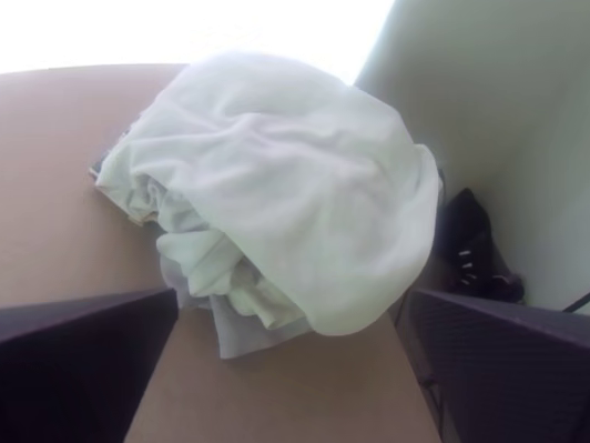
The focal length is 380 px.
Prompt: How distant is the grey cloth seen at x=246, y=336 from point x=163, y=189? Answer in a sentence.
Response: The distance separating point x=163, y=189 and the grey cloth seen at x=246, y=336 is roughly 14 cm.

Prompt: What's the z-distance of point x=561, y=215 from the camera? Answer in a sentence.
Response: Point x=561, y=215 appears at a camera distance of 124 cm.

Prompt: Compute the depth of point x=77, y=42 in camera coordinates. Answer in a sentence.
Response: The camera is separated from point x=77, y=42 by 61 cm.

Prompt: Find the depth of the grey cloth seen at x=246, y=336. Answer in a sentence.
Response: Along the camera's viewing axis, the grey cloth seen at x=246, y=336 is 31 cm out.

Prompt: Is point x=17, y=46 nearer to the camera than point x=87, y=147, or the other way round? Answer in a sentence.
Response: Of the two, point x=87, y=147 and point x=17, y=46, the one nearest the camera is point x=87, y=147.

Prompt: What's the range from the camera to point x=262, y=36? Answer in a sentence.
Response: The range from the camera to point x=262, y=36 is 73 cm.

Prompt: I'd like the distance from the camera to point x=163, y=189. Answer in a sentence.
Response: Looking through the camera, point x=163, y=189 is about 27 cm away.

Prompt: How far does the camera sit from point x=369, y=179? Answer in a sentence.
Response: The image puts point x=369, y=179 at a depth of 30 cm.

